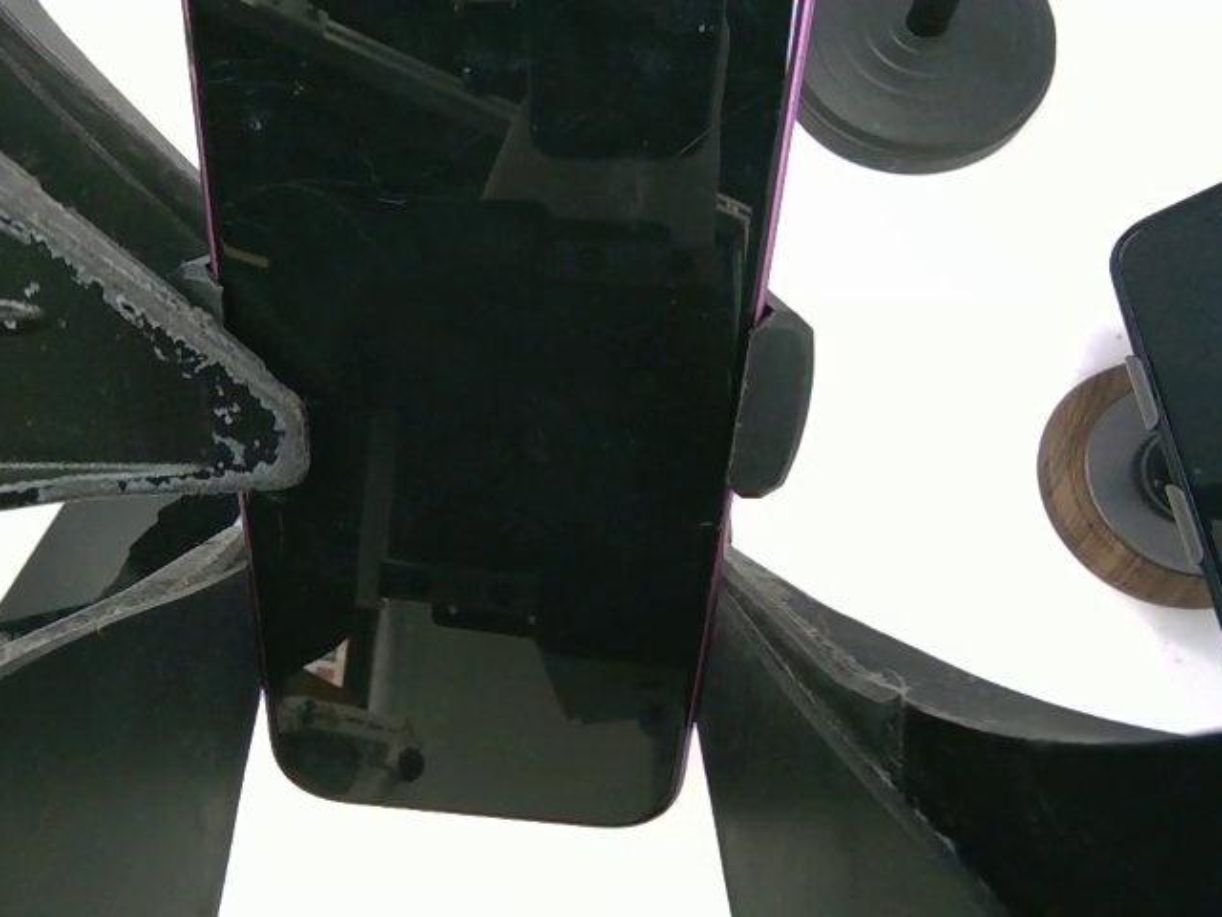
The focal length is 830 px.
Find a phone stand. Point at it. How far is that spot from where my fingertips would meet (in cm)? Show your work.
Where the fingertips would meet: at (478, 556), depth ≈ 14.9 cm
Phone stand: at (1102, 463), depth ≈ 30.2 cm
Forward = object depth - fingertip depth = 30.2 - 14.9 = 15.3 cm
Right of the fingertips ≈ 22.9 cm
Down from the fingertips ≈ -1.5 cm
Distance = √(forward² + right² + down²) = √(15.3² + 22.9² + (-1.5)²) = 27.6 cm
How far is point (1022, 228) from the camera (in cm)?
33.5
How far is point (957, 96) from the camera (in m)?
0.33
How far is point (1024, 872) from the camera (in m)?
0.06
